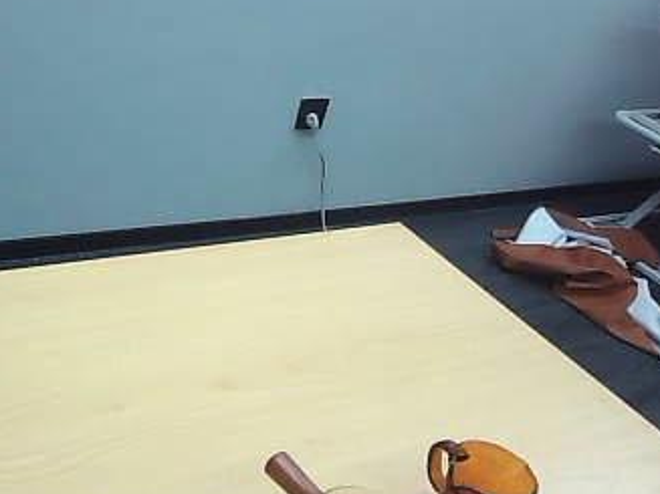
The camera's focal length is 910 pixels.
I need to know which is nearer the camera, the point at (61, 244) or the point at (465, 305). Tell me briefly.
The point at (465, 305) is in front.
Need to know the nearer one: the point at (95, 238) or the point at (487, 63). Tell me briefly.
Looks like the point at (95, 238).
What's the depth of the point at (148, 218) in this frame in meters? Tell me briefly.
I'd say 2.31 metres.
i need the depth for the point at (556, 311)
Measure in meters. Tell me briefly.
It's about 2.59 metres away.
Next, the distance between the point at (362, 41) and the point at (95, 238). Measure in meters. Tell me briefly.
That's roughly 0.84 metres.
Tell me the distance between the camera and the point at (362, 41). Measure in meters. Tell me briefly.
The point at (362, 41) sits about 2.37 metres away.
